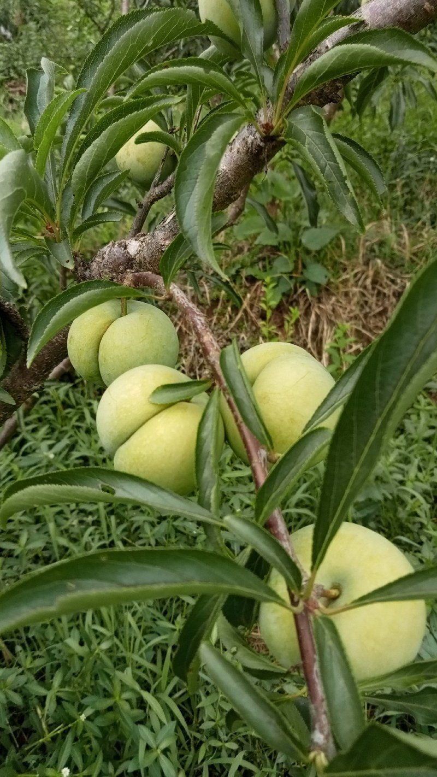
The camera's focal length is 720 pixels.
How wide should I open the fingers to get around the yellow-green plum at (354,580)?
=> 6.1 cm, roughly.
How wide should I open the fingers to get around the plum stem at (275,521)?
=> 0.6 cm, roughly.
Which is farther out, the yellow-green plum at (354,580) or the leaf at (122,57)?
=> The farther one is the leaf.
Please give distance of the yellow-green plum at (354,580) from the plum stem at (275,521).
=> The distance is about 3.8 cm.
